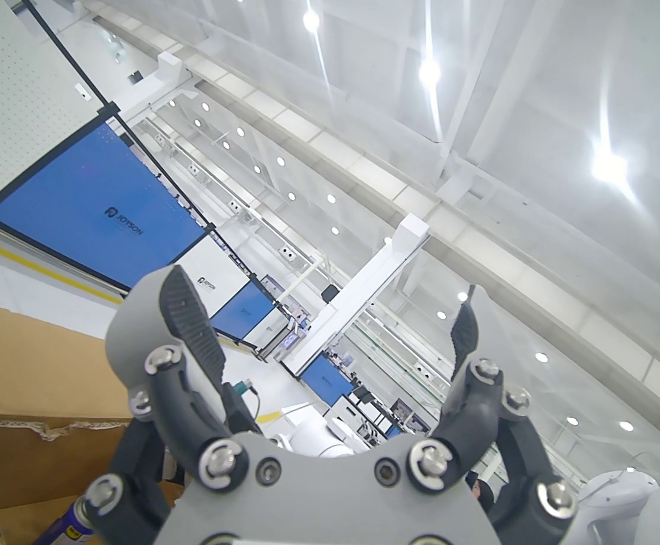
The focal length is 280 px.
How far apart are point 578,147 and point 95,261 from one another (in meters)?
8.679

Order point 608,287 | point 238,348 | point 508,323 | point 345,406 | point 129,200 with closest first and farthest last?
point 129,200
point 345,406
point 238,348
point 608,287
point 508,323

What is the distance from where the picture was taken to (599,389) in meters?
7.565

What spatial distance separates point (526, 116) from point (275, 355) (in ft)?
27.316

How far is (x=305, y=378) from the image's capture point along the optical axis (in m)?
7.837

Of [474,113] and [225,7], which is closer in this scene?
[474,113]

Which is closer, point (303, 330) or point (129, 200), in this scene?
point (129, 200)

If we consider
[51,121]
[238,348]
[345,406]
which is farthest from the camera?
[238,348]

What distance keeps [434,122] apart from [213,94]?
28.337 ft

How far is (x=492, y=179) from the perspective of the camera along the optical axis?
7751mm

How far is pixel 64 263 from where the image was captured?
7.013 feet

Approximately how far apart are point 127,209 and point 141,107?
423.19 inches

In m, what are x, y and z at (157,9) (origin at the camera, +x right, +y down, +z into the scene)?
(-6.908, -10.463, 10.413)

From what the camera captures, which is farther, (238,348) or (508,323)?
(508,323)

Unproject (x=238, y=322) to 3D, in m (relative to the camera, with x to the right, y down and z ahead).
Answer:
(-1.594, 0.865, 4.898)

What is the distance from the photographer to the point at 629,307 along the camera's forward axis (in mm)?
6706

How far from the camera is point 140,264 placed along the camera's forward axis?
267.9 cm

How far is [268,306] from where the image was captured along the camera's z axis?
5.450 meters

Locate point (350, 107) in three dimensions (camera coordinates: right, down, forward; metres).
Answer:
(0.639, -5.182, 8.799)

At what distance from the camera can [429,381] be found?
9.799 meters

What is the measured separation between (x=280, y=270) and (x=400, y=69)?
6.899 meters

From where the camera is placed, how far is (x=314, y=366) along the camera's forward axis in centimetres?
798.7

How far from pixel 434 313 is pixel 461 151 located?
5.767 m
